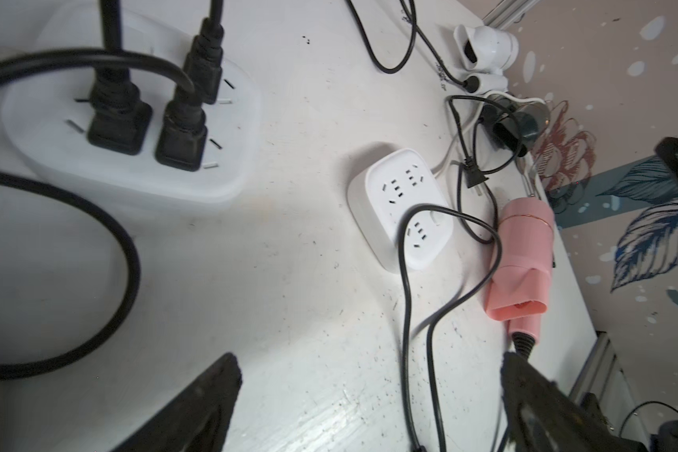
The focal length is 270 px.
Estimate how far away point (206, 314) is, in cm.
15.2
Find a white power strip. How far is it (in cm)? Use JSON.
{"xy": [397, 184], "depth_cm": 23.8}
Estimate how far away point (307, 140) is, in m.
0.228
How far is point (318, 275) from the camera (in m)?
0.200
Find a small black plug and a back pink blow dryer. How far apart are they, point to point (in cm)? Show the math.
Small black plug: at (178, 153), depth ≈ 13.0 cm
Back pink blow dryer: at (518, 296), depth ≈ 28.7 cm
Difference across the image ≈ 27.8 cm
Depth difference = 28.7 - 13.0 = 15.7 cm
Straight-line distance = √(difference across the image² + depth difference²) = √(27.8² + 15.7²) = 31.9 cm
